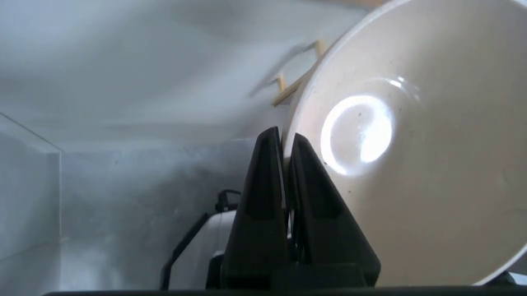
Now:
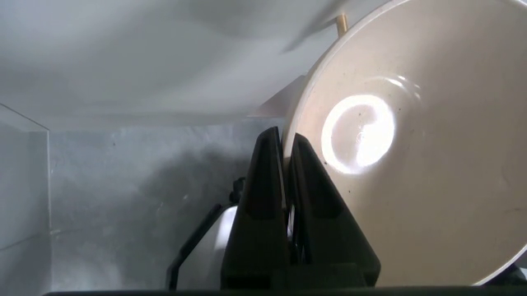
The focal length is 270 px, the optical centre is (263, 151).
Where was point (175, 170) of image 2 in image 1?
[169, 185]
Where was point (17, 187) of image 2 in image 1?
[37, 201]
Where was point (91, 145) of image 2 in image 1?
[96, 163]
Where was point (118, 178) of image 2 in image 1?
[119, 192]
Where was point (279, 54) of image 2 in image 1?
[244, 100]
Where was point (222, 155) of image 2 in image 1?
[211, 171]
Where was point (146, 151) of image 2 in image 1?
[144, 168]
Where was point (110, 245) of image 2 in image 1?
[111, 251]
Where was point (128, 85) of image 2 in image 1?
[132, 121]
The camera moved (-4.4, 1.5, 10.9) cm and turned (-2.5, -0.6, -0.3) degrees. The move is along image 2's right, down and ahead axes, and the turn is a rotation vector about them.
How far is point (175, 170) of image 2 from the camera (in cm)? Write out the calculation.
In image 1: (169, 185)
Lens distortion: small
Without the rotation = (169, 185) rotated by (2.5, 0.6, 0.3) degrees = (172, 173)
Parallax in x = 172 - 175 = -3 px, too small to triangulate
Estimated depth ≈ 72.5 cm
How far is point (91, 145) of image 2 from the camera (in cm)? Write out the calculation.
In image 1: (96, 163)
Lens distortion: small
Without the rotation = (96, 163) rotated by (2.5, 0.6, 0.3) degrees = (100, 150)
Parallax in x = 100 - 91 = 9 px, too small to triangulate
Estimated depth ≈ 65.0 cm
